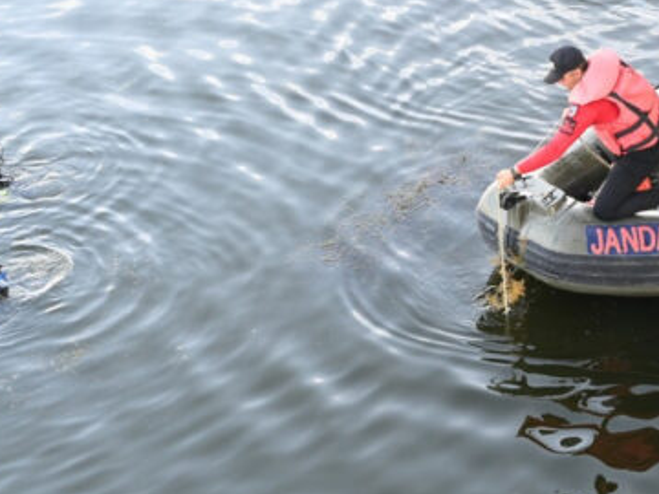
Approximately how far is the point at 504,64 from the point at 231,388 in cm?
489

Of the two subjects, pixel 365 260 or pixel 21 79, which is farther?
pixel 21 79

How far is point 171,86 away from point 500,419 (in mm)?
5769

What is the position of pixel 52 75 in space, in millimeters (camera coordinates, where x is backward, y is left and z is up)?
(-12910, 2813, 1737)

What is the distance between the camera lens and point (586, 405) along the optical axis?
814cm

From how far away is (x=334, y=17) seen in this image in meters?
13.3

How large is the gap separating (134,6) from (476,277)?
649 cm

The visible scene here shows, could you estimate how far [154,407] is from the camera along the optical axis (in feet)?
28.1

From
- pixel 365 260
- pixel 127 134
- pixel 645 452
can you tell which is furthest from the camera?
pixel 127 134

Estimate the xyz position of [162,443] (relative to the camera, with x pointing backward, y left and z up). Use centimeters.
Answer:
(-825, 108, -127)

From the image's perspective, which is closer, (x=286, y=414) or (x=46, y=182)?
(x=286, y=414)

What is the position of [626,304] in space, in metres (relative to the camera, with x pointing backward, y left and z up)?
(-8.86, -2.07, -0.40)

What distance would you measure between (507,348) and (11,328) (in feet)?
11.9

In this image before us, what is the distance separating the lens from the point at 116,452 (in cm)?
822

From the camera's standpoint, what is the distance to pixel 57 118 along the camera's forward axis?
12.2 meters

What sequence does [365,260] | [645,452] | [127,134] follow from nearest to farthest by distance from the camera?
1. [645,452]
2. [365,260]
3. [127,134]

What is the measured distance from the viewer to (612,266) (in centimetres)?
856

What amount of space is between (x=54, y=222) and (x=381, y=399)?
12.0 feet

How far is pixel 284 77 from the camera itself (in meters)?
12.4

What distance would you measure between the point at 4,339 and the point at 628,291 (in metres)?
4.47

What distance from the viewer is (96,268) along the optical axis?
32.9ft

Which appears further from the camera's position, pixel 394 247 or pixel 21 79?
pixel 21 79

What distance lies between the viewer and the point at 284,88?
1221cm
